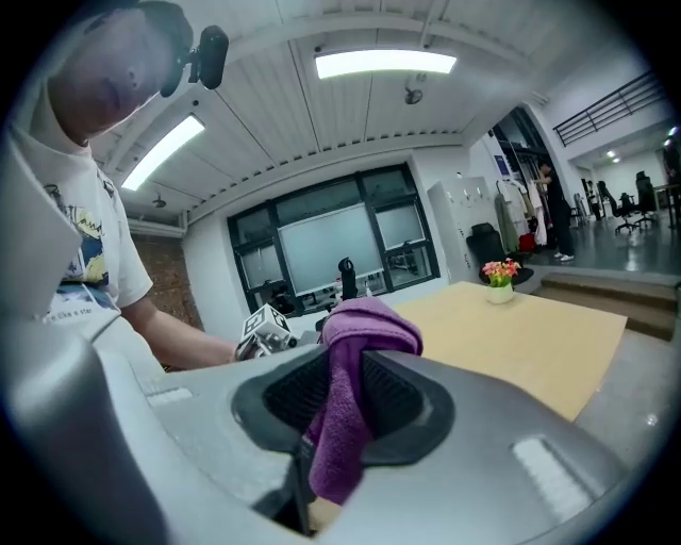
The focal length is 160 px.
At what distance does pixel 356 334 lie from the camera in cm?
9.6

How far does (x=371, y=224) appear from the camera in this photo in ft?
8.424

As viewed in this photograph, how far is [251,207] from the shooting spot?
2546 mm

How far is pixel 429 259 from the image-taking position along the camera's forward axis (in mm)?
2596

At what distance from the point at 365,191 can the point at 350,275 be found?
1.641 metres

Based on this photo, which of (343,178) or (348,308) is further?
(343,178)

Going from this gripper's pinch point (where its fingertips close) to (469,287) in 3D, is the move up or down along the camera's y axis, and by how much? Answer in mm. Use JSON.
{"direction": "down", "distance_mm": 58}

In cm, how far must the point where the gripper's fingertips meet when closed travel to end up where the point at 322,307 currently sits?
262.5

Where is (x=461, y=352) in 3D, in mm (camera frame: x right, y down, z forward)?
(351, 256, 407)

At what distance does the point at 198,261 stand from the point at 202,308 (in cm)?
85.2

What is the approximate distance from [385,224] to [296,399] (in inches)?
107.42

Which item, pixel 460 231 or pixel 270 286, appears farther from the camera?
pixel 270 286

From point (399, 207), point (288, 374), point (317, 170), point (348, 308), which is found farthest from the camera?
point (399, 207)

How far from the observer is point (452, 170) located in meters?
2.166

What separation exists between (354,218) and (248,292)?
2247mm

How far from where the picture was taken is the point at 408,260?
2.652 metres

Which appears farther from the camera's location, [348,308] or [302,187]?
[302,187]

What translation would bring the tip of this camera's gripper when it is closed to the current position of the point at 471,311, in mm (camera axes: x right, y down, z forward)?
(561, 131, 500)

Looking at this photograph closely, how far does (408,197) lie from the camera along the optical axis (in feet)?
8.185

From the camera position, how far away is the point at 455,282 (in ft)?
6.806

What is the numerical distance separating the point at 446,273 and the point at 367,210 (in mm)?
1604

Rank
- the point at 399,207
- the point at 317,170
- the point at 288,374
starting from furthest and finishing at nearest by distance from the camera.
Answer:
1. the point at 399,207
2. the point at 317,170
3. the point at 288,374

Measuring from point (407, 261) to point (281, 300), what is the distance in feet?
7.401

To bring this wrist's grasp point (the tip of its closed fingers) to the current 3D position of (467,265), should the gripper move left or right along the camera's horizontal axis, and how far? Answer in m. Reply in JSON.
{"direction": "right", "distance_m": 1.559}

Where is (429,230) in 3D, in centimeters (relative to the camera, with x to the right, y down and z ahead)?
(134.9, -64.6, 246.1)

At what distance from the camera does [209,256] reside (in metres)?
2.308

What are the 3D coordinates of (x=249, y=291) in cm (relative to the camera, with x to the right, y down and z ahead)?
(-173.2, 37.9, 262.2)
